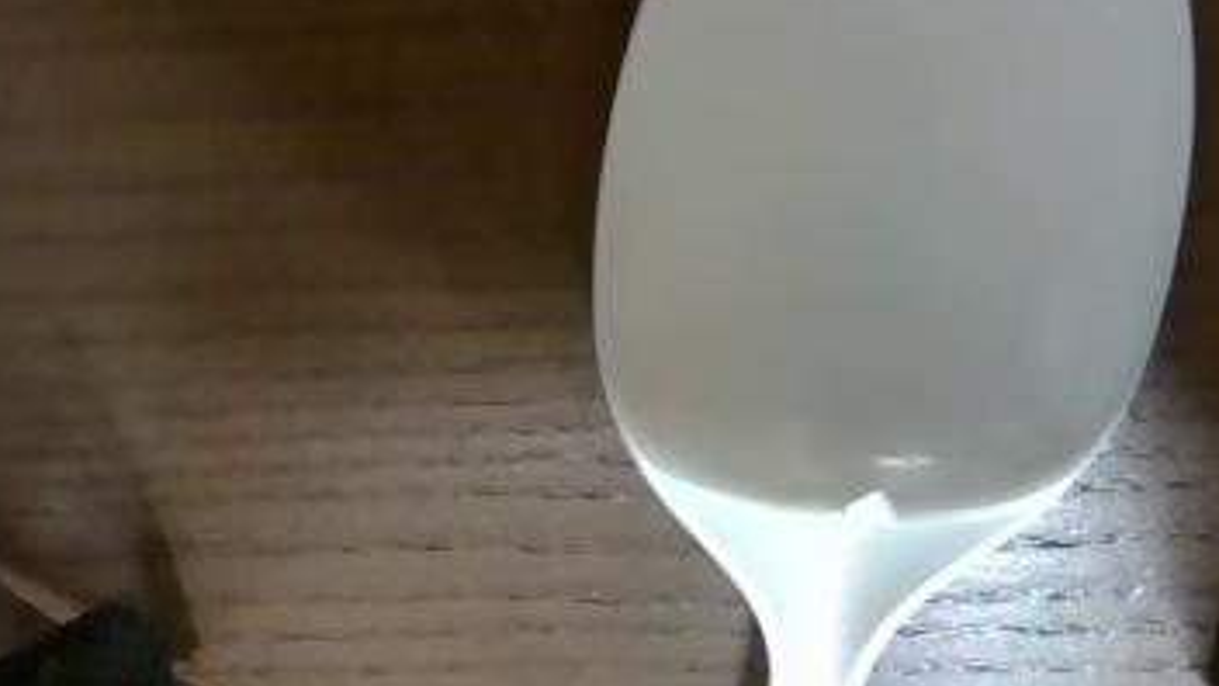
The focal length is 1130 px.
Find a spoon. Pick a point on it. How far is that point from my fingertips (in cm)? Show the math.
Where the fingertips would meet: at (673, 669), depth ≈ 9.5 cm
Spoon: at (902, 129), depth ≈ 6.9 cm
Ahead = object depth − fingertip depth = 6.9 − 9.5 = -2.6 cm
Right of the fingertips ≈ 1.4 cm
Down from the fingertips ≈ -4.2 cm
Straight-line distance = √(ahead² + right² + down²) = √((-2.6)² + 1.4² + (-4.2)²) = 5.1 cm
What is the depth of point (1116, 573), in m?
0.09
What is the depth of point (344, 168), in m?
0.08
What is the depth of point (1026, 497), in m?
0.08
